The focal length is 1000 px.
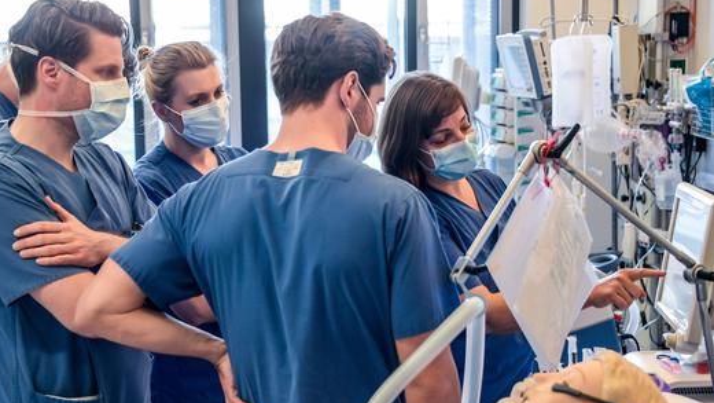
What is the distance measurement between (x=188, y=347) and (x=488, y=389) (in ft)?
2.29

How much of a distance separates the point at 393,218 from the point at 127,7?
3.47 m

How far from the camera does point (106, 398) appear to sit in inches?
71.8

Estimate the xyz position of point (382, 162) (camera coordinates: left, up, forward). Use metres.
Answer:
(-0.06, 0.08, 2.20)

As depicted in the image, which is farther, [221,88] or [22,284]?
[221,88]

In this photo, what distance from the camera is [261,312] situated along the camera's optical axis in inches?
58.7

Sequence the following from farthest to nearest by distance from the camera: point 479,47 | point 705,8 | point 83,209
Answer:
point 479,47 > point 705,8 > point 83,209

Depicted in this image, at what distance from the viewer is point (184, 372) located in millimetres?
2202

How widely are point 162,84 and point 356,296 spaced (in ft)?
3.59

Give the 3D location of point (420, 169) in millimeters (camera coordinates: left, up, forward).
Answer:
(-137, 68, 2147)

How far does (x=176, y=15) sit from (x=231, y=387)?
133 inches

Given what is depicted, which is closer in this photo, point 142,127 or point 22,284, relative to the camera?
point 22,284

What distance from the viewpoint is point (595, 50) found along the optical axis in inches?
140

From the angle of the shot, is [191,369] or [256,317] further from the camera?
[191,369]

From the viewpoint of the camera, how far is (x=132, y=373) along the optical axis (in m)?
1.89

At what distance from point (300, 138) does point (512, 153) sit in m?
2.93

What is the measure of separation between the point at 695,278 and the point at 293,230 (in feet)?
2.25

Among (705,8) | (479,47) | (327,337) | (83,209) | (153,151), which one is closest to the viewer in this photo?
(327,337)

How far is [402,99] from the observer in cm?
216

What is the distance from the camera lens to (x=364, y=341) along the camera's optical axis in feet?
4.81

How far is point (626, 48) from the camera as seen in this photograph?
12.2ft

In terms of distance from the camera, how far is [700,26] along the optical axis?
3.96 meters

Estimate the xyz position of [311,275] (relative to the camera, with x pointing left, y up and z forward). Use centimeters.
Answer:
(7, -11, 143)
